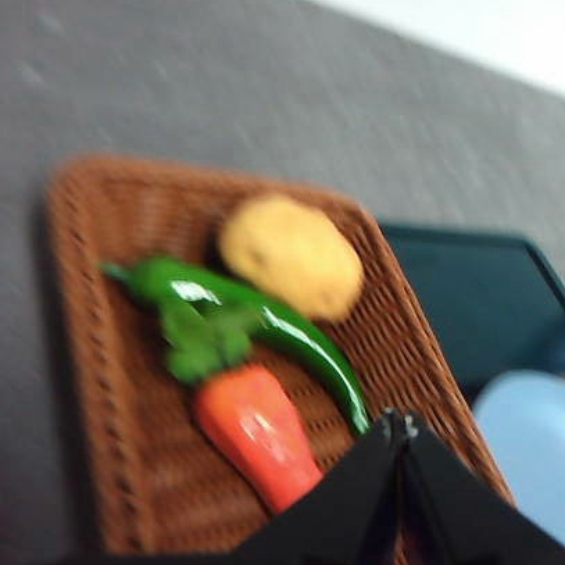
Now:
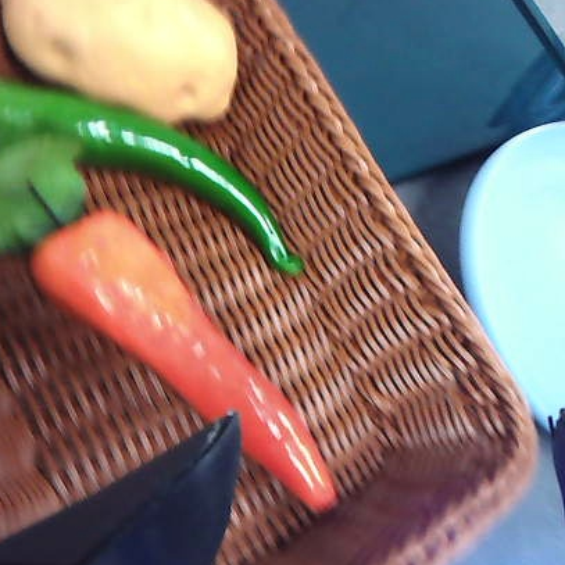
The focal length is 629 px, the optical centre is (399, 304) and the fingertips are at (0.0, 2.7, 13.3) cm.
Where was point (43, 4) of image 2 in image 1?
[253, 230]
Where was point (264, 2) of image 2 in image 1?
[385, 252]
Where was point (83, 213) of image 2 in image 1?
[246, 364]
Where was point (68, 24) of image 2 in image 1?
[266, 244]
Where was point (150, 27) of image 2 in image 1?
[315, 255]
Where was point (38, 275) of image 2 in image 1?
[204, 401]
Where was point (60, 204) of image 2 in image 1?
[232, 355]
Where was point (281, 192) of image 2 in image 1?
[373, 383]
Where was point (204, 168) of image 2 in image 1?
[324, 353]
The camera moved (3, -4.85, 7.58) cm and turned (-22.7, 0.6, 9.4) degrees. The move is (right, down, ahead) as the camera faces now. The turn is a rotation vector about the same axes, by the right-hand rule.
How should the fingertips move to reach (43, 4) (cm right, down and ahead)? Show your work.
Same point in image 1: (253, 230)
Lens distortion: small
Without the rotation = (253, 230) rotated by (22.7, -0.6, -9.4) degrees = (193, -19)
Disparity in x = 193 − 43 = 150 px
Pixels from centre = 193 − 399 = -206 px
Depth = (focal length × move right − pixels from centre × move ahead) ÷ disparity = (629 × 3 − (-206) × 7.58) ÷ 150 = (1887 − (-1561.48)) ÷ 150 = 3448.48 ÷ 150 = 23.0 cm
Right of the camera = (x − centre x) × depth ÷ focal length = (43 − 399) × 23.0 ÷ 629 = -13.0 cm
Down from the camera = (y − centre y) × depth ÷ focal length = (4 − 304) × 23.0 ÷ 629 = -11.0 cm
From the fingertips = (right, down, depth) − fingertips = (-13.0, -11.0, 23.0) − (0.0, 2.7, 13.3) = (-13.0, -13.7, 9.7) cm
Would the fingertips close on that exact spot? no
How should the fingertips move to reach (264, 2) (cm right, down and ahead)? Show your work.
Same point in image 1: (385, 252)
Lens distortion: small
Without the rotation = (385, 252) rotated by (22.7, -0.6, -9.4) degrees = (345, -17)
Disparity in x = 345 − 264 = 81 px
Pixels from centre = 345 − 399 = -54 px
Depth = (focal length × move right − pixels from centre × move ahead) ÷ disparity = (629 × 3 − (-54) × 7.58) ÷ 81 = (1887 − (-409.32)) ÷ 81 = 2296.32 ÷ 81 = 28.3 cm
Right of the camera = (x − centre x) × depth ÷ focal length = (264 − 399) × 28.3 ÷ 629 = -6.1 cm
Down from the camera = (y − centre y) × depth ÷ focal length = (2 − 304) × 28.3 ÷ 629 = -13.6 cm
From the fingertips = (right, down, depth) − fingertips = (-6.1, -13.6, 28.3) − (0.0, 2.7, 13.3) = (-6.1, -16.3, 15.0) cm
Would the fingertips close on that exact spot? no
